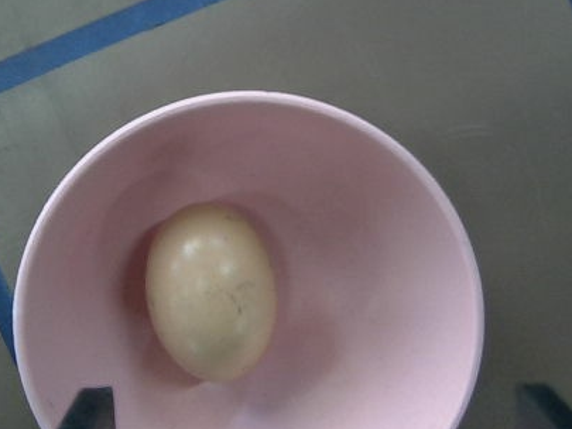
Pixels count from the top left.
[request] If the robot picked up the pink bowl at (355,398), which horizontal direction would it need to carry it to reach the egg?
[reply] left
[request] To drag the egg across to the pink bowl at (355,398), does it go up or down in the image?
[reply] down
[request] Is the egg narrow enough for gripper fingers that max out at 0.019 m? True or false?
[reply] false
